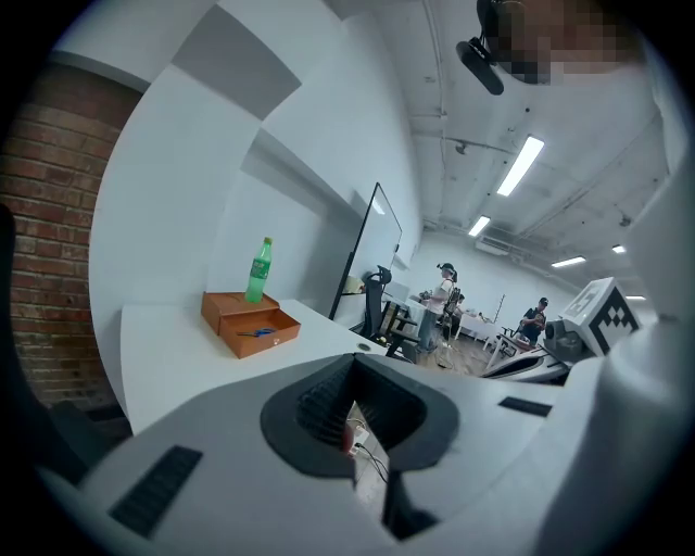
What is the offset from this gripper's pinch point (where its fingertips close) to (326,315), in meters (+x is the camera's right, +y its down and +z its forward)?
(-0.255, 0.356, 1.584)

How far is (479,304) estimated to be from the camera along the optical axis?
4.23 m

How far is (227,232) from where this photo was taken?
63.5 cm

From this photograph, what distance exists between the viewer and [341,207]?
128.8 centimetres

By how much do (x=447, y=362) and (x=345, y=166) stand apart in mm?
3229

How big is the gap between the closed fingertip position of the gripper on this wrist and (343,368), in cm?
2.1

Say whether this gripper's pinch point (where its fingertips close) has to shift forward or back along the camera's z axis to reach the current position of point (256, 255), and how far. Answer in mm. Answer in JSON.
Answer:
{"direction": "forward", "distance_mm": 409}

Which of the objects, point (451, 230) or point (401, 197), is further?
point (451, 230)

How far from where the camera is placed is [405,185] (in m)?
2.15

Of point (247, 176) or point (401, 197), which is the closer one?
point (247, 176)

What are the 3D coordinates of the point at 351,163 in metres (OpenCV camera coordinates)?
(0.011, -0.778, 0.988)

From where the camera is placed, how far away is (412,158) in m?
2.08

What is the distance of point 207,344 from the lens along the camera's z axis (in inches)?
12.91

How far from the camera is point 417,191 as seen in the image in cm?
296.8

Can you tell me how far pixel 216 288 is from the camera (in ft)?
2.18

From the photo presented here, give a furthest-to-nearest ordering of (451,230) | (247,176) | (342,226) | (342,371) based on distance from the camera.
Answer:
(451,230)
(342,226)
(247,176)
(342,371)

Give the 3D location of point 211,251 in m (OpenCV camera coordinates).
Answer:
(-0.479, -0.089, 0.464)

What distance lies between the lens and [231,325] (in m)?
0.43

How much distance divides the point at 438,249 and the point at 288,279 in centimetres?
491.3

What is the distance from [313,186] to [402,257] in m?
2.73

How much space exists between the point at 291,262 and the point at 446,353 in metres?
3.37

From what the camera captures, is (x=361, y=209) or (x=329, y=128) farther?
(x=361, y=209)

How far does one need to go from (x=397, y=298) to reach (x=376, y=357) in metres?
2.45

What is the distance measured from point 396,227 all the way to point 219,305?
6.134 ft

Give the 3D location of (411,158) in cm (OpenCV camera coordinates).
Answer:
(90.9, -176.9, 203.1)

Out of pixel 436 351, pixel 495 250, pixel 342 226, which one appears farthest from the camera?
pixel 495 250

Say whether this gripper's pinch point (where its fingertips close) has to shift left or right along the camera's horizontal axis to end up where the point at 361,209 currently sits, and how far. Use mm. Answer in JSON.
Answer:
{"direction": "right", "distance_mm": 86}
